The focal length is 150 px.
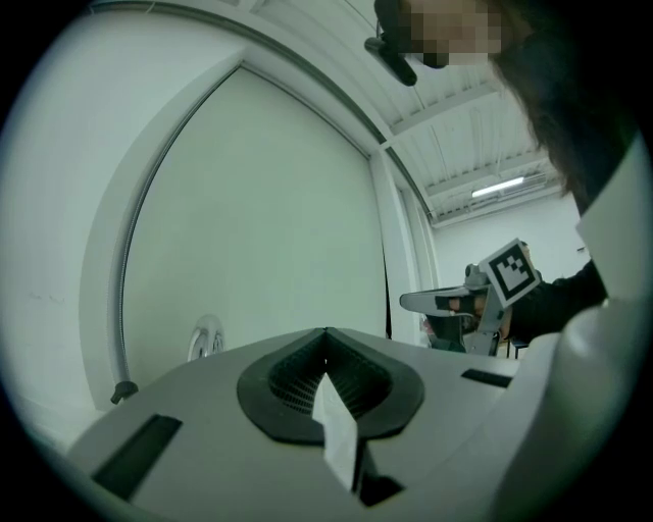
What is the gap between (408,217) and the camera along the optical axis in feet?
6.96

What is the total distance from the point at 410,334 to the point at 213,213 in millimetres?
1451

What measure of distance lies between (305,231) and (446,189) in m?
3.03

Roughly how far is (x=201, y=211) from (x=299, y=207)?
42.0 centimetres

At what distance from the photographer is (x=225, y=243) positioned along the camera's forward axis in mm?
445

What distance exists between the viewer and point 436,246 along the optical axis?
3.28 metres

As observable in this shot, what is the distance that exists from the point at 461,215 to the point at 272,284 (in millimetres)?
4141

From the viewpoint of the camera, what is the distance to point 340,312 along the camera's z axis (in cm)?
78.0

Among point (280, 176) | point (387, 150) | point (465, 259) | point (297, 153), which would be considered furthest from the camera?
point (465, 259)

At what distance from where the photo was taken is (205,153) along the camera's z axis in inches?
16.36

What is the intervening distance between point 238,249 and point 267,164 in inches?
16.54

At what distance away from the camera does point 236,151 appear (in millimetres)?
508

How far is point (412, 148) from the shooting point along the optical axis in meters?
1.70

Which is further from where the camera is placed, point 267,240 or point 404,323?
point 404,323

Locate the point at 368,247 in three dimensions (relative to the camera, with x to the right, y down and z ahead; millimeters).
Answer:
(342, -72, 1146)

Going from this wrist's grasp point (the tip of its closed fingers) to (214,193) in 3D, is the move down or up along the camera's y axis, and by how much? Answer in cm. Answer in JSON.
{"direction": "up", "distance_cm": 26.9}

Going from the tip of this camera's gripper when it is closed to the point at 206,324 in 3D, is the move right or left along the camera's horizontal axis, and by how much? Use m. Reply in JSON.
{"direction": "left", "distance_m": 0.122}

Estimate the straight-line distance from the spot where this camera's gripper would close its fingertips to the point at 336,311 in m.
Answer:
0.69

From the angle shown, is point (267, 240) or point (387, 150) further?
point (387, 150)

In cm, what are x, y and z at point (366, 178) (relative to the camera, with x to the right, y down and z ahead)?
(43.5, -79.1, 143.7)

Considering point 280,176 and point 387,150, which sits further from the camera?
point 387,150

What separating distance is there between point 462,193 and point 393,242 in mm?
2816

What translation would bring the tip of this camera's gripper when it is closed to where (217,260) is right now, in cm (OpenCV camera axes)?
(-33.2, -4.2, 30.8)

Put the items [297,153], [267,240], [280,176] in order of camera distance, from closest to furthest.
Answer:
[267,240] → [280,176] → [297,153]

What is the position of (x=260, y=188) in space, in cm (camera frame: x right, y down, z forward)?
(-25.7, -28.0, 57.2)

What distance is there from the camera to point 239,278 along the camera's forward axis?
45.8 cm

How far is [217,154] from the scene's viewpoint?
0.45 m
